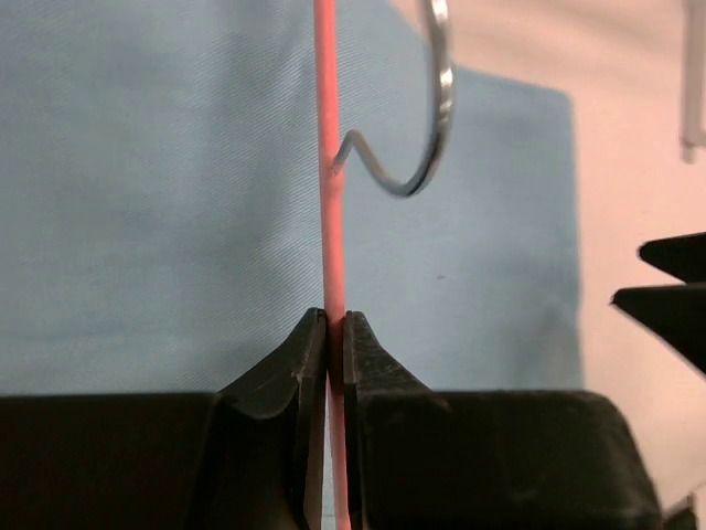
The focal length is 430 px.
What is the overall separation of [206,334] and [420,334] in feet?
0.461

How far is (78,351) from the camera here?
177 mm

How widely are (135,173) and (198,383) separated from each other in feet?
0.334

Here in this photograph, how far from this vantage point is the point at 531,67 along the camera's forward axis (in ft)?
1.122

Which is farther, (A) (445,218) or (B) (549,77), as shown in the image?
(B) (549,77)

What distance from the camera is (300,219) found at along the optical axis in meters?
0.240

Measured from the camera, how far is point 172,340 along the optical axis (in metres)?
0.196

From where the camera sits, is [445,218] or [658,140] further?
[658,140]

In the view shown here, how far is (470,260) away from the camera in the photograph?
31.0cm

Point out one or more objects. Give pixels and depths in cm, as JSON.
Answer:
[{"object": "cloth", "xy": [166, 188], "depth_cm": 20.6}]

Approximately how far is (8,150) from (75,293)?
0.209ft

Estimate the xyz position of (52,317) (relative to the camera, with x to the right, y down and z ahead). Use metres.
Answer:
(-0.129, 0.020, 0.181)

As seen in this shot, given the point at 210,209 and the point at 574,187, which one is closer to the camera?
the point at 210,209

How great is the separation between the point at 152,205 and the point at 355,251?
0.376ft

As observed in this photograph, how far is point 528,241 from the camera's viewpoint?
1.117ft

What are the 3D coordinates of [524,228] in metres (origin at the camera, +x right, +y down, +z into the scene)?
(0.132, -0.034, 0.338)

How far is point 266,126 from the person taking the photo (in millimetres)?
234

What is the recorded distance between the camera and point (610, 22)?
395 millimetres
